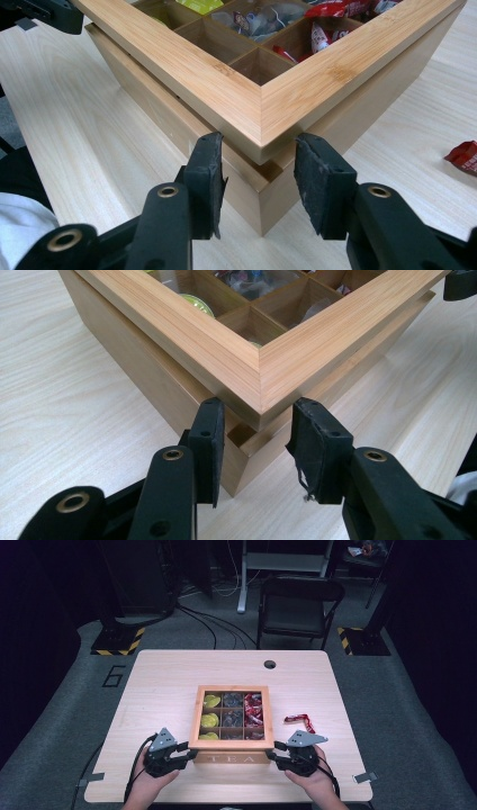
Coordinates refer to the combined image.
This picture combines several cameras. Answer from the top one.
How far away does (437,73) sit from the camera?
0.813 ft

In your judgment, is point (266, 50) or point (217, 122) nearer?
point (217, 122)

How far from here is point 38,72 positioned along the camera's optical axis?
315 millimetres

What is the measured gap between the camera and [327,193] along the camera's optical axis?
0.071 meters

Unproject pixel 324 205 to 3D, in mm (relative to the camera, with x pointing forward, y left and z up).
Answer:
(73, -26, -21)

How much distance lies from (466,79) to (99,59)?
1.363 ft

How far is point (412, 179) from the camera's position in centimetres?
18.3

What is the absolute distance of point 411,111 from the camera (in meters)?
0.221

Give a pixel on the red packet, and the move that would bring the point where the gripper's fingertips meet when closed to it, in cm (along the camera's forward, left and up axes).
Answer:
(464,156), offset (6.3, -15.4, -0.9)

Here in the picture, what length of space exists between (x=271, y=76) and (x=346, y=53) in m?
0.066

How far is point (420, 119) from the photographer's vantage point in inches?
8.46

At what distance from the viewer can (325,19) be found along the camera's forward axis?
182mm

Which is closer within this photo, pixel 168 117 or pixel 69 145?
pixel 168 117

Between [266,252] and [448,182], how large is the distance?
14.3 cm

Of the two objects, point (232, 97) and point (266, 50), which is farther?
point (266, 50)

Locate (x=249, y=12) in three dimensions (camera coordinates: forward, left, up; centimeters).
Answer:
(23.3, -1.1, 11.7)

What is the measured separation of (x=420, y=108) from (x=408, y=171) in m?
0.073

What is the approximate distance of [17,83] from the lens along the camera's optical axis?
0.304 meters
